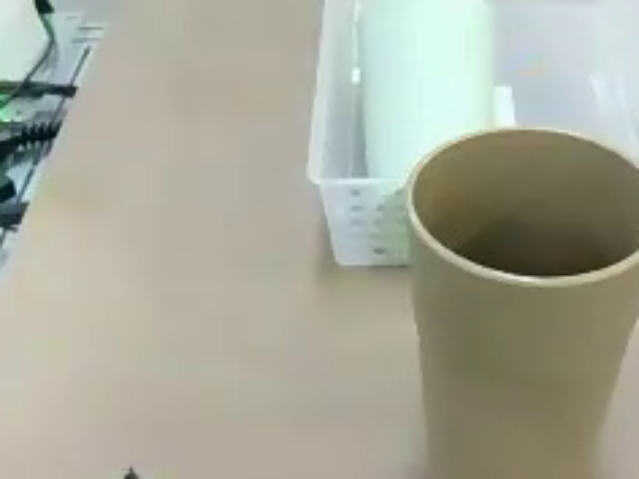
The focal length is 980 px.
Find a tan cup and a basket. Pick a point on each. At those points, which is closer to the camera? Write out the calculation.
Tan cup: pixel (534, 223), depth ≈ 37.4 cm
Basket: pixel (588, 52), depth ≈ 72.6 cm
Comparison: 37.4 < 72.6
Answer: tan cup
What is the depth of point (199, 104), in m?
0.668
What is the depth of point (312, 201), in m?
0.578
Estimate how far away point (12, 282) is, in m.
0.513
